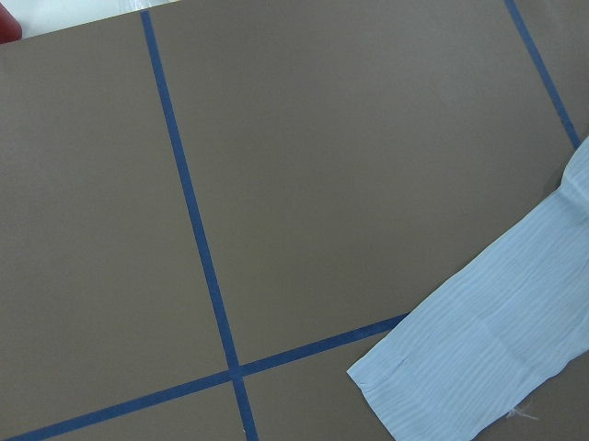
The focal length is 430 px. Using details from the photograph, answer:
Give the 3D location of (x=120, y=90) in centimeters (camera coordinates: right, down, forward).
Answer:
(-18.5, -14.0, 45.2)

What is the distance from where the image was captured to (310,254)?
417mm

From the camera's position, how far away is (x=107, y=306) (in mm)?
402

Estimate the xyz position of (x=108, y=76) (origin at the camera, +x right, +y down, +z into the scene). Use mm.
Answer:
(-199, -156, 456)

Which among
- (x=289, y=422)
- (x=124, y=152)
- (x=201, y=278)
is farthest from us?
(x=124, y=152)

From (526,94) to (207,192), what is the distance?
356 mm

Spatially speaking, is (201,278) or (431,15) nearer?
(201,278)

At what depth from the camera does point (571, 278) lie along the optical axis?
41.4 centimetres

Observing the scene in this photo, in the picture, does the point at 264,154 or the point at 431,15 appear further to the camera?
the point at 431,15

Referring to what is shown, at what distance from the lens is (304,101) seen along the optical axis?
0.453 meters

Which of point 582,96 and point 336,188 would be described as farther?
point 582,96

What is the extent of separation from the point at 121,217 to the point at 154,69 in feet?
0.541

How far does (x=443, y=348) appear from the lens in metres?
0.397

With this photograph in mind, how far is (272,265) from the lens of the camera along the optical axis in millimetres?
414

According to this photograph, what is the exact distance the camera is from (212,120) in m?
0.447

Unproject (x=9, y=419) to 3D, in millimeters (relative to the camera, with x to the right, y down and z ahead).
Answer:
(-254, 175, 378)

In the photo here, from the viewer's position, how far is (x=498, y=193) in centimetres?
43.4

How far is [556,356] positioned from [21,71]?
24.05 inches

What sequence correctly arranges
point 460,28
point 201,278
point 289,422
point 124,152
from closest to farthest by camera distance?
point 289,422
point 201,278
point 124,152
point 460,28

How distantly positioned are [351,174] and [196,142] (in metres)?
0.162

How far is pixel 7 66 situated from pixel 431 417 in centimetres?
55.5

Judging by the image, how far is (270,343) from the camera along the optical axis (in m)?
0.397

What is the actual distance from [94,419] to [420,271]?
327 mm
